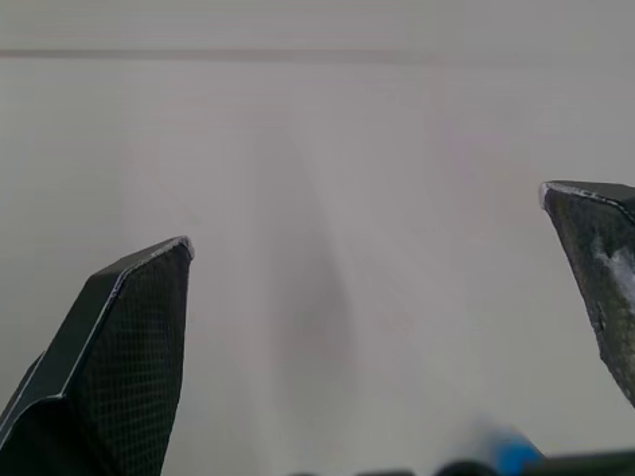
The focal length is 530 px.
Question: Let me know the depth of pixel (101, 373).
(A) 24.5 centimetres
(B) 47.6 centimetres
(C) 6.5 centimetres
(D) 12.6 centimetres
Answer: (C)

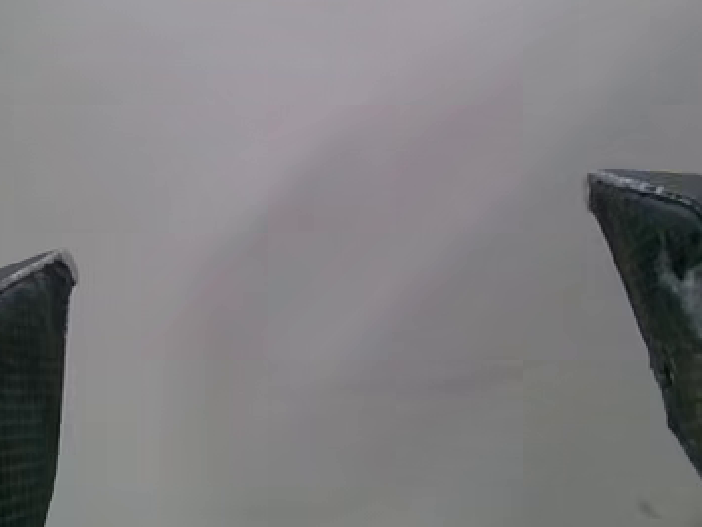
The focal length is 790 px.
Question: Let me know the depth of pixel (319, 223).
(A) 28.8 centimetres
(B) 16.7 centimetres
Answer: (B)

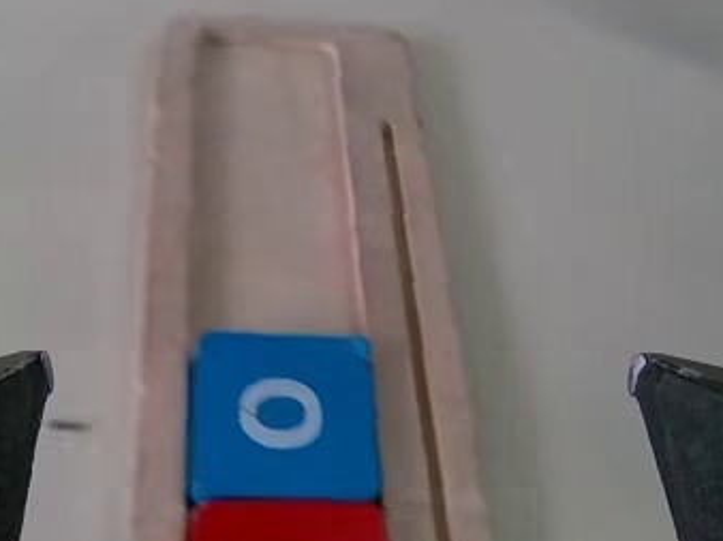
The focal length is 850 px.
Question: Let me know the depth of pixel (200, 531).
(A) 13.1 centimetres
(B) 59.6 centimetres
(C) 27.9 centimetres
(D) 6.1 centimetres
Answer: (A)

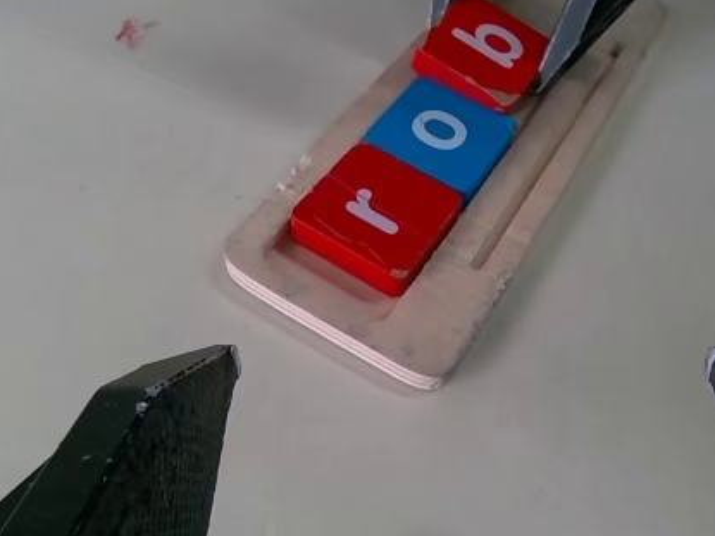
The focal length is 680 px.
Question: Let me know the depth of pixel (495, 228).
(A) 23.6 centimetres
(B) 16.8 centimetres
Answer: (B)

